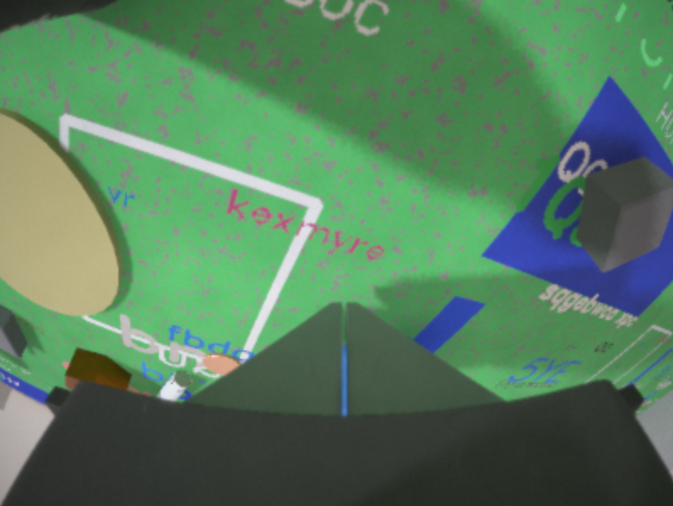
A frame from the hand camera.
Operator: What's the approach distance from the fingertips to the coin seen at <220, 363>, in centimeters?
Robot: Still 2.5 centimeters.
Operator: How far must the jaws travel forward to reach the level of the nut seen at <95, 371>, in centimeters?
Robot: About 1.2 centimeters, forward only.
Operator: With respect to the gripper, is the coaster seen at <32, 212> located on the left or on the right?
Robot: Confirmed: left.
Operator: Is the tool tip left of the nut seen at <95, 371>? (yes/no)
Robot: no
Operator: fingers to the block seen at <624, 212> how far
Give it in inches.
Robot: The block seen at <624, 212> is 3.7 inches away.
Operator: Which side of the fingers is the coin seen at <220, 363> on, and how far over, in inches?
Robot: Roughly 2.3 inches left.
